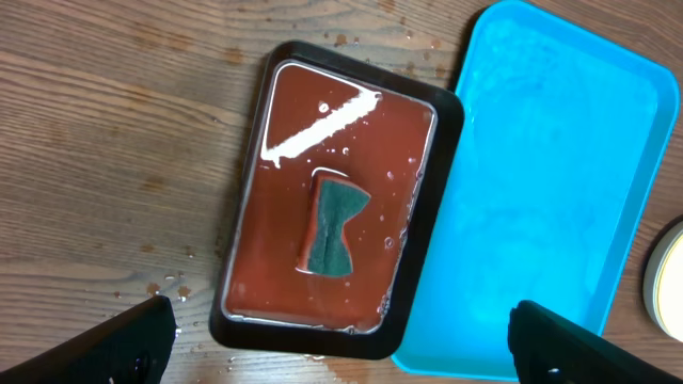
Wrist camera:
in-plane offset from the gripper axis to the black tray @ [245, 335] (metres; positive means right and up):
-0.09, -0.20
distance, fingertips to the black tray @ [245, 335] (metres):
0.28
